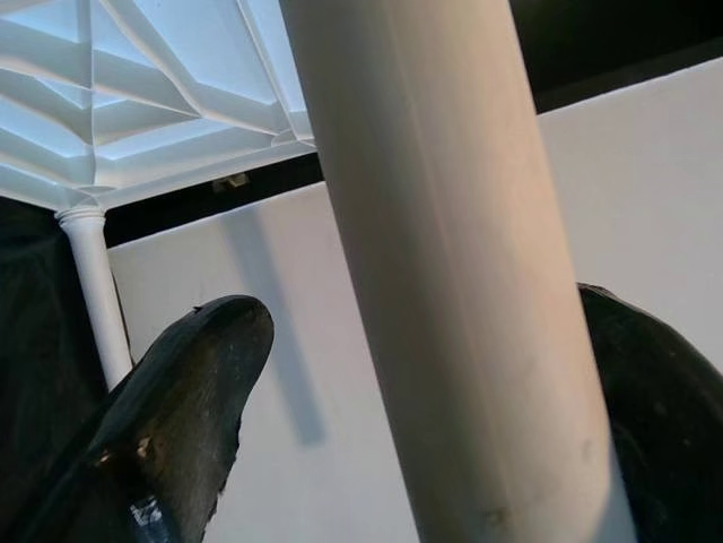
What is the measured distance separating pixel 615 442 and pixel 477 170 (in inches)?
1.80

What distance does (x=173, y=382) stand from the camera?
0.064 metres

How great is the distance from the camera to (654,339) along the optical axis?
0.217 feet

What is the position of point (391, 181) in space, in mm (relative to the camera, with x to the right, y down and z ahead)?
(4, -11, 62)

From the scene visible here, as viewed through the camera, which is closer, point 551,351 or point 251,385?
point 551,351

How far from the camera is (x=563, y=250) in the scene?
0.217 ft

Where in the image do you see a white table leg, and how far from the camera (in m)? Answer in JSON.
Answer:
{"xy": [441, 273], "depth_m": 0.060}

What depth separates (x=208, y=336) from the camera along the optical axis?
7.4 cm

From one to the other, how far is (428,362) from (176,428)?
0.117ft

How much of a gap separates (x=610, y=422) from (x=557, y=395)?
0.055 ft

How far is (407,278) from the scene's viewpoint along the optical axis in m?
0.062

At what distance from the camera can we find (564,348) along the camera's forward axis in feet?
0.203

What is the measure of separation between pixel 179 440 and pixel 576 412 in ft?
0.180

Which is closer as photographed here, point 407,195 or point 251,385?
point 407,195

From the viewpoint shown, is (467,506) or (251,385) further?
(251,385)

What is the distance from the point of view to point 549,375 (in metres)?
0.060

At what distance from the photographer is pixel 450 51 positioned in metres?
0.061

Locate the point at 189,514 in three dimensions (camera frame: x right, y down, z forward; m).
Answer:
(-0.026, 0.037, 0.068)
